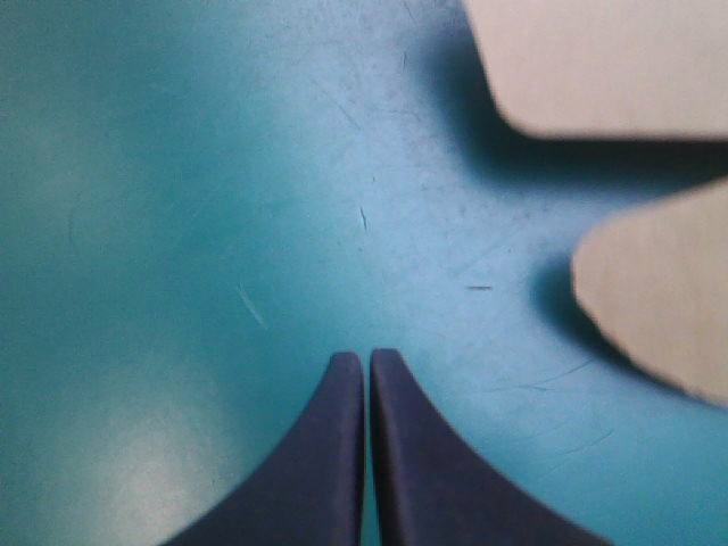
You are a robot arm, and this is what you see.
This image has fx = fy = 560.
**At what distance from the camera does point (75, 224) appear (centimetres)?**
~22.0cm

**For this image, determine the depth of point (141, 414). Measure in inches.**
~8.0in

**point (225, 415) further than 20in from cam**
no

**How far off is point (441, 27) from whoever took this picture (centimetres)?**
~23.8cm

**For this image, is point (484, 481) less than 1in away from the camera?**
no

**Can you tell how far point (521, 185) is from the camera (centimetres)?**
~22.2cm

